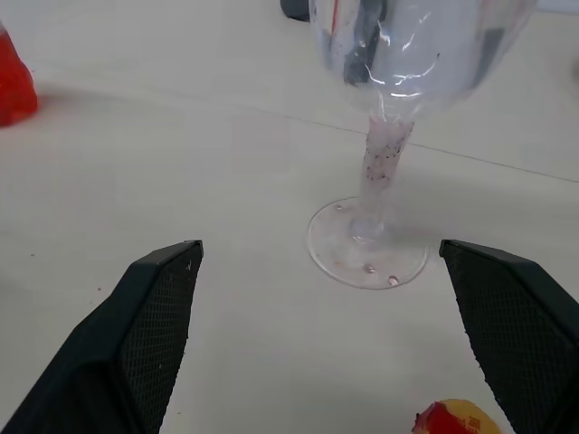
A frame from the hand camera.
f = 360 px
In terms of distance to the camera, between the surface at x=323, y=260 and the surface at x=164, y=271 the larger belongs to the surface at x=323, y=260.
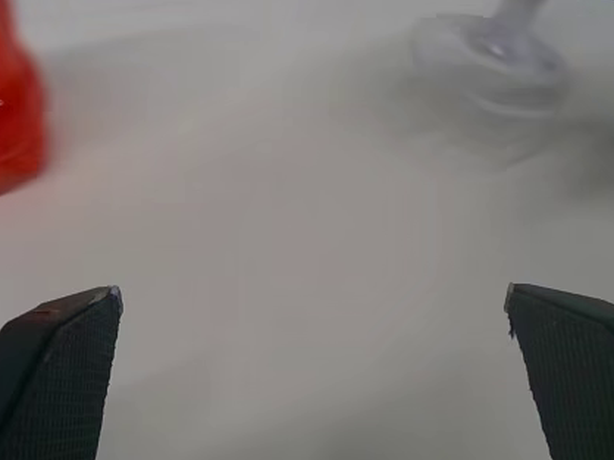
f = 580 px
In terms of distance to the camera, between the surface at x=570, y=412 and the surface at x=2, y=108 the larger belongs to the surface at x=2, y=108.
